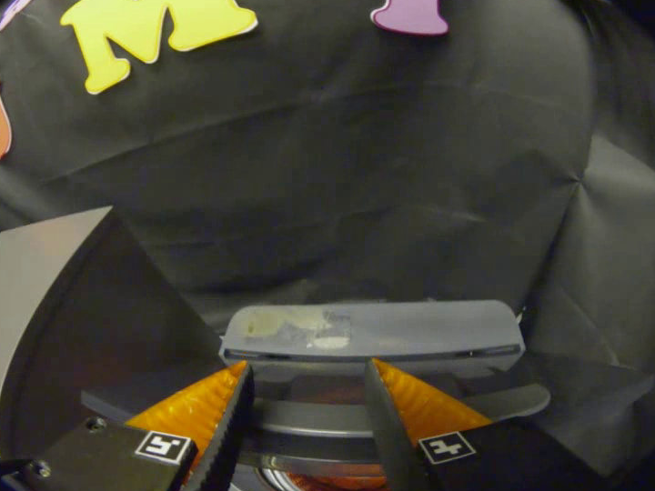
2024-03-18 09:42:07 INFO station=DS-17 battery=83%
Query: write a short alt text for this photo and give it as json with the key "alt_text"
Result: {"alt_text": "two orange-padded gripper fingers in front of a grey panel, with a wrinkled black sheet and colourful letters behind"}
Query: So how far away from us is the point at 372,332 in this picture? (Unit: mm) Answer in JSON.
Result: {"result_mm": 311}
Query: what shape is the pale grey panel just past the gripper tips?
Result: it's a long, wide rectangle with rounded upper corners.
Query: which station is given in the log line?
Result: station DS-17
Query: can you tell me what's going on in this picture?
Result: a gripper with two orange-padded fingers is pointed at a grey panel in front of a creased black sheet that has colourful cut-out letters along the top.
